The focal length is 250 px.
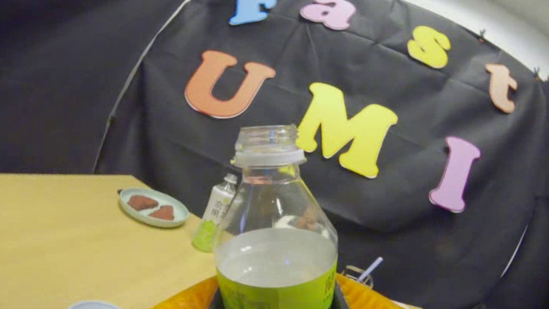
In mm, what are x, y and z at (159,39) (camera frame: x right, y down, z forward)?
(-541, -641, 945)

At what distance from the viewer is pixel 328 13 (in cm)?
85.2

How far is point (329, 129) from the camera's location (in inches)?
30.51

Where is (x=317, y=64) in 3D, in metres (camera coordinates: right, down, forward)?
(0.150, -0.375, 0.822)

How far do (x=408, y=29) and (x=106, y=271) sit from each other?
1290 mm

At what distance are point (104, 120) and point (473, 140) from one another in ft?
4.82

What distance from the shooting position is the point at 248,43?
0.89 metres

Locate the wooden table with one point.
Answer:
(40,242)

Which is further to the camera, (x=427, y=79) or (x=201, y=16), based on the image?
(x=201, y=16)

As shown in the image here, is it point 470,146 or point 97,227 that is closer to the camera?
point 97,227

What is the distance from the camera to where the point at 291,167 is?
111 millimetres

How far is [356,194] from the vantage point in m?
0.72

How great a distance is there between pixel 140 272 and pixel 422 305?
2.909 feet

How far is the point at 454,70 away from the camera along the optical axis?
726 millimetres

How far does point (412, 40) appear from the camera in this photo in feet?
2.55

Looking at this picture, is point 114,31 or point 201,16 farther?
point 201,16

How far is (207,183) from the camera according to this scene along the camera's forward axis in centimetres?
79.5

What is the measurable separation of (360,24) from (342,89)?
383mm
